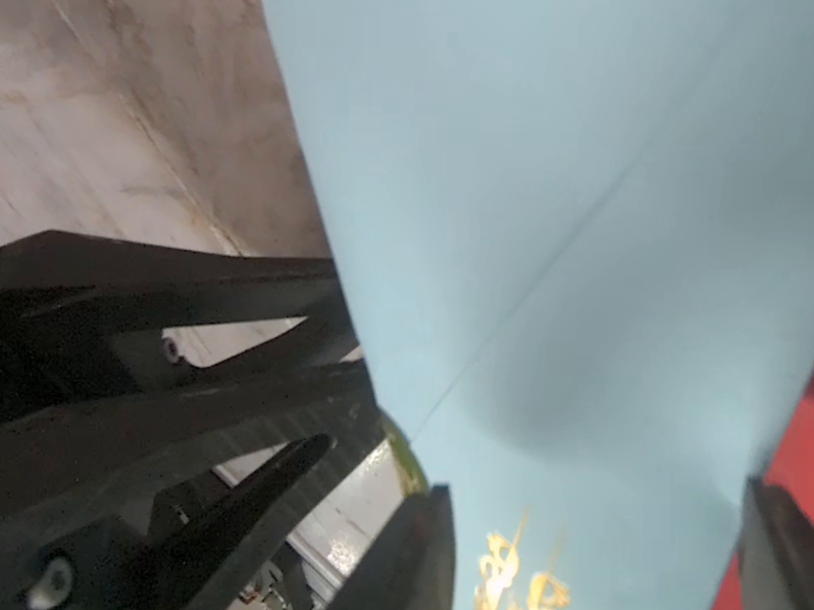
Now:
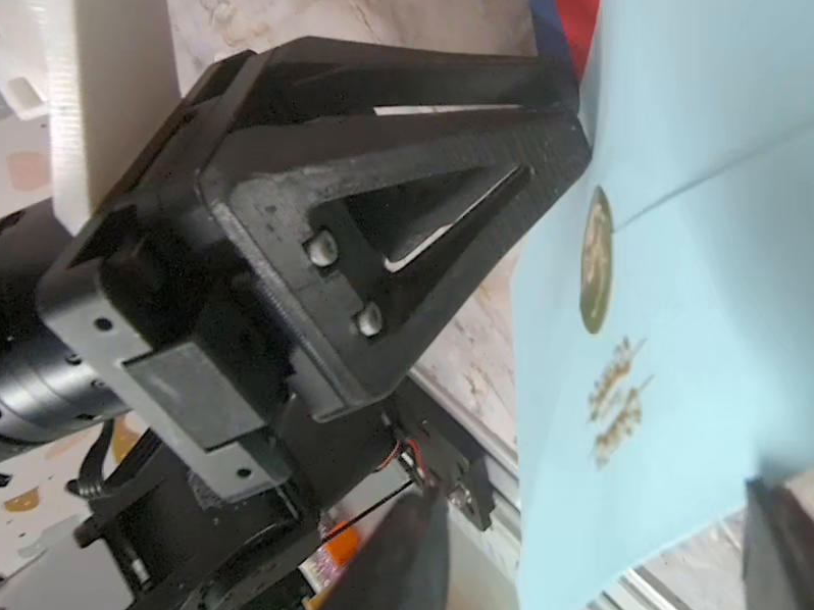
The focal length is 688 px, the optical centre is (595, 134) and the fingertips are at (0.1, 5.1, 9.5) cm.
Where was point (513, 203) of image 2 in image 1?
[313, 470]
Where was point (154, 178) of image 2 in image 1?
out of view
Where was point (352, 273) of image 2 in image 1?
[94, 594]
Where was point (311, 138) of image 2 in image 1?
[32, 455]
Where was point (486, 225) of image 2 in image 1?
[283, 491]
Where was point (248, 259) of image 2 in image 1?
out of view
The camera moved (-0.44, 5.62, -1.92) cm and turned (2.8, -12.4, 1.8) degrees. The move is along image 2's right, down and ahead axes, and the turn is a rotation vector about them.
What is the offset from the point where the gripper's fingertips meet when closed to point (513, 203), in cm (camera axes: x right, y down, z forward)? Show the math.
In image 1: (313, 470)
Lens distortion: small
With the camera's turn undone = (313, 470) rotated by (-2.8, 12.4, -1.8) degrees = (481, 497)
Shift in y = 497 − 203 = 294 px
Pixels from centre = 497 − 134 = 363 px
Depth = (focal length × move down − pixels from centre × move ahead) / shift = (688 × 5.62 − 363 × (-1.92)) / 294 = (3866.56 − (-696.96)) / 294 = 4563.52 / 294 = 15.5 cm
Right of the camera ≈ -1.8 cm
Down from the camera ≈ 1.4 cm
From the fingertips = (right, down, depth) − fingertips = (-1.8, 1.4, 15.5) − (0.1, 5.1, 9.5) = (-1.9, -3.7, 6.0) cm
Between the fingers? no
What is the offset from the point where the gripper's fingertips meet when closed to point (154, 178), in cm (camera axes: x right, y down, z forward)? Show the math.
In image 1: out of view, so can't triangulate
Estimated depth ≈ 14.2 cm
Right of the camera = (x − centre x) × depth / focal length = (154 − 595) × 14.2 / 688 = -9.1 cm
Down from the camera = (y − centre y) × depth / focal length = (178 − 134) × 14.2 / 688 = 0.9 cm
From the fingertips = (right, down, depth) − fingertips = (-9.1, 0.9, 14.2) − (0.1, 5.1, 9.5) = (-9.2, -4.2, 4.7) cm
Between the fingers? no
